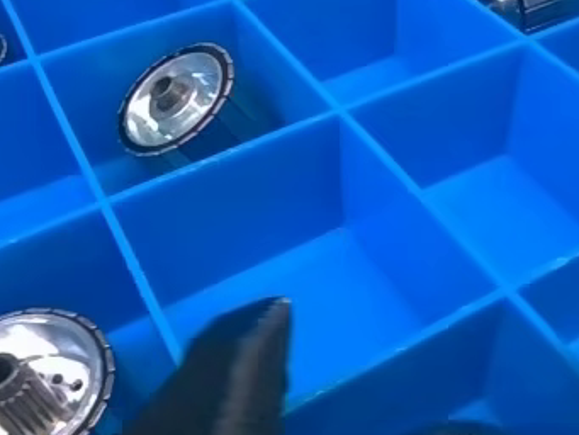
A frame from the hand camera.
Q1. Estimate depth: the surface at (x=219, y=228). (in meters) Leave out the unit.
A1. 0.154

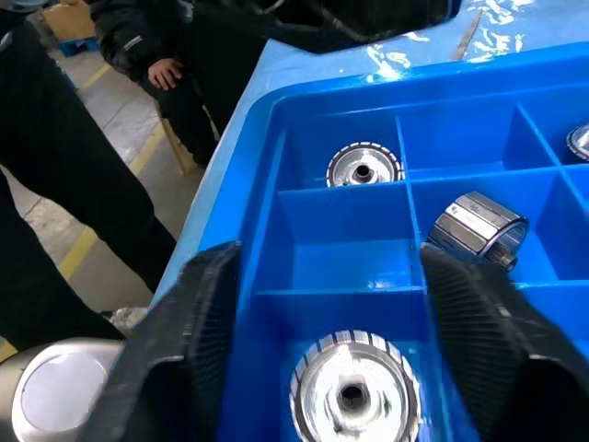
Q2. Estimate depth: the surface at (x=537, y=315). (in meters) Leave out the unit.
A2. 0.066

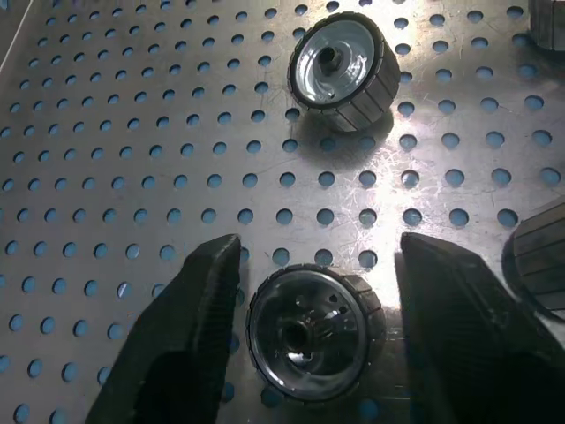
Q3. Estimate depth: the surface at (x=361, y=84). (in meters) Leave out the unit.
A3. 0.110

